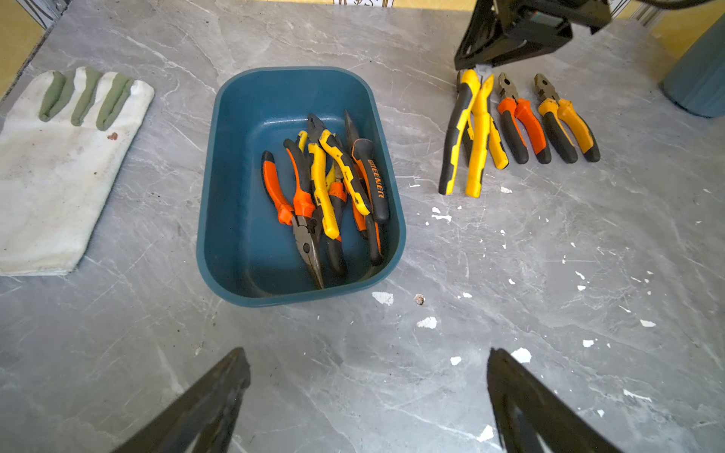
Report fingertip-to-spot at column 255, row 137 range. Give it in mm.

296 millimetres.

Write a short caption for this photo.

Sorting pliers on a grey marbled tabletop

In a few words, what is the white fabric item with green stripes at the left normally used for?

Protecting the hands

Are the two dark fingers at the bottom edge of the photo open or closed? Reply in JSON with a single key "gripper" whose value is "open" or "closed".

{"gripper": "open"}

